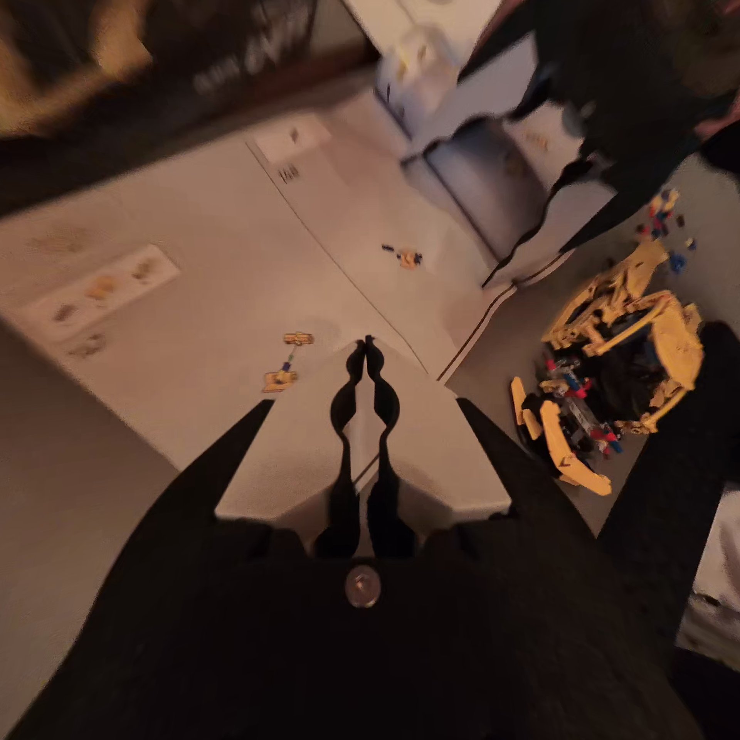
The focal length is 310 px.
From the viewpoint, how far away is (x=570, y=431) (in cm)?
24.7

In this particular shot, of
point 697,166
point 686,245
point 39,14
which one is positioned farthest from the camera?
point 697,166

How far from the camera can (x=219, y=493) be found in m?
0.068

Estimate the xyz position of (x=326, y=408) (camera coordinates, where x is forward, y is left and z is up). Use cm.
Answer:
(9.1, 1.3, -1.1)

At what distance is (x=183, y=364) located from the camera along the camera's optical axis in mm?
157

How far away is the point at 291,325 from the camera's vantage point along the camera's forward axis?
0.183 m

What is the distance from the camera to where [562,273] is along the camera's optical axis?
31.1 cm

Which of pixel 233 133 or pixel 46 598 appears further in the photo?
pixel 233 133

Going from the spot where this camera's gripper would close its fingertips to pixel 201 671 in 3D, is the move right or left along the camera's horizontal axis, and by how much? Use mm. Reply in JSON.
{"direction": "left", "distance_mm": 22}

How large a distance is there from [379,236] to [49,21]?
0.159m

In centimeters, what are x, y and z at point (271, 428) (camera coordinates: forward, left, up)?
(8.5, 2.7, -1.6)

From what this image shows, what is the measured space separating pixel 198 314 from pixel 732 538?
581 mm

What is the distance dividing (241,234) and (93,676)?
7.20 inches

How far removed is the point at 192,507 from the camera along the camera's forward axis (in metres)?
0.065

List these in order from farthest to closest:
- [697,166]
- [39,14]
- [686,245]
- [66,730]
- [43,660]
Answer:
[697,166] → [686,245] → [43,660] → [39,14] → [66,730]

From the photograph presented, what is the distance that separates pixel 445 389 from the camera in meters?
0.100

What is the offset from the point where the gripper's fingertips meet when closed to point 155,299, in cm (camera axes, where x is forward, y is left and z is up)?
(0.3, 10.8, 2.1)

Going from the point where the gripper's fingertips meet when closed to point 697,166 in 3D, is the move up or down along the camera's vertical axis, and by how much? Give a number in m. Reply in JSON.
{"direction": "up", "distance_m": 0.314}

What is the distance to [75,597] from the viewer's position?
5.19 inches

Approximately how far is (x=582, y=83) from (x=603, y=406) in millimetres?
220

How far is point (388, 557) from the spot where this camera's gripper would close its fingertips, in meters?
0.135

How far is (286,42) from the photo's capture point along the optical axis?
7.38 inches

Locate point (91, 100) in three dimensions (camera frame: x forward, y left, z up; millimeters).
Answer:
(122, 109, 106)

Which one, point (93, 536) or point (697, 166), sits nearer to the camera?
point (93, 536)

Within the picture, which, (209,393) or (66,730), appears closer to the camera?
(66,730)

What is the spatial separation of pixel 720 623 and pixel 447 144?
0.501 meters

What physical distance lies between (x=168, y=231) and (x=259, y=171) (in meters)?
0.064
